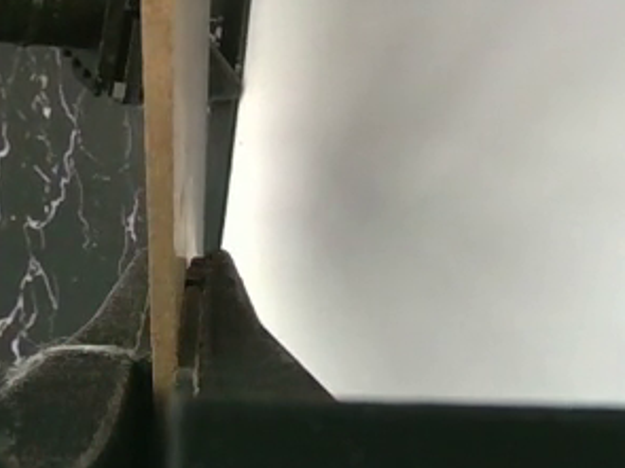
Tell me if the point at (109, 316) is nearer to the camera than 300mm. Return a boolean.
True
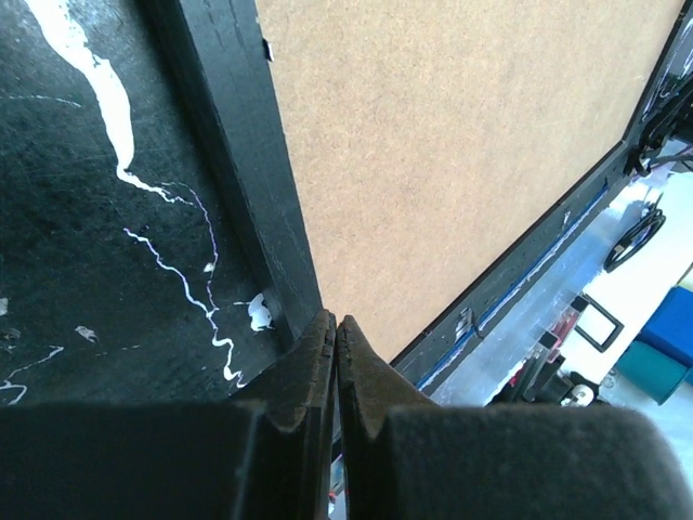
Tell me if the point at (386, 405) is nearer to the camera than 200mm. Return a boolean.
True
